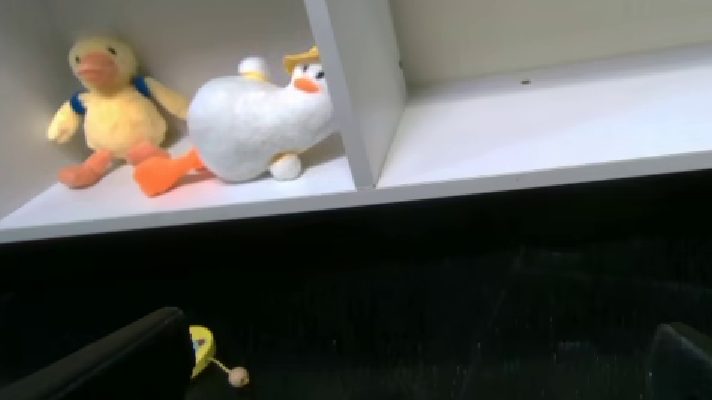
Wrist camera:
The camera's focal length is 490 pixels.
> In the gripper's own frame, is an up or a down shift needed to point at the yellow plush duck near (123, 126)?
Down.
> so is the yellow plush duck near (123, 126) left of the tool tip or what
Yes.
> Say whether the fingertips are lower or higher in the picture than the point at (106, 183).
Lower.
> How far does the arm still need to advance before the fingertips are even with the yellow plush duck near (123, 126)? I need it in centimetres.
31.3 cm.
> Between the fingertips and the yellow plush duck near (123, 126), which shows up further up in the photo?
The yellow plush duck near (123, 126).
